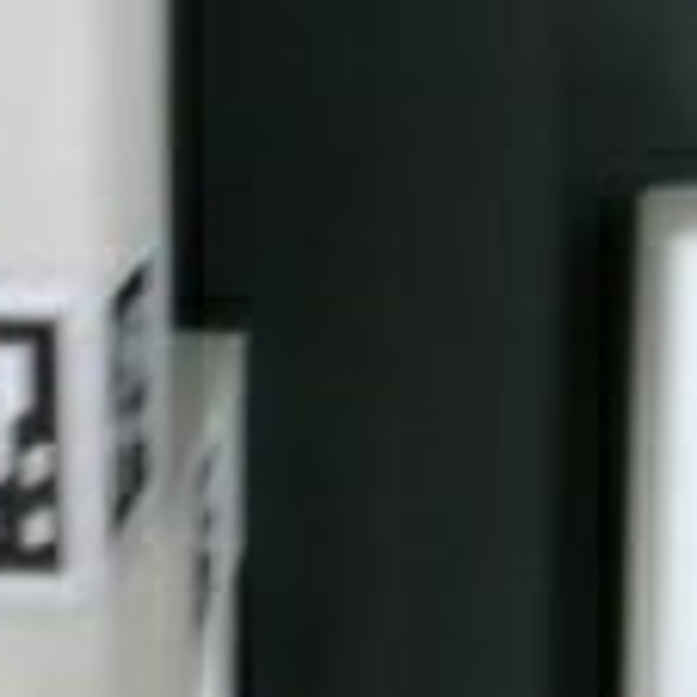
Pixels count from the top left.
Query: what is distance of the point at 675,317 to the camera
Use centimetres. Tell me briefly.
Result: The distance from the camera to the point at 675,317 is 19 cm.
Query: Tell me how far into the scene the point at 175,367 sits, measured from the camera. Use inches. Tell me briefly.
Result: The camera sees the point at 175,367 at a depth of 8 in.
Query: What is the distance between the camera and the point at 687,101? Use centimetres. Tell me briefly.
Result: The distance from the camera to the point at 687,101 is 22 cm.
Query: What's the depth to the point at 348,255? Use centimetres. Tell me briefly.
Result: The range from the camera to the point at 348,255 is 23 cm.
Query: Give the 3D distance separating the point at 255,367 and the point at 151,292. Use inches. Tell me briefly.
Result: Measured point to point, the point at 255,367 and the point at 151,292 are 3 in apart.
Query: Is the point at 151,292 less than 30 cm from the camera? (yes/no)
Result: Yes.
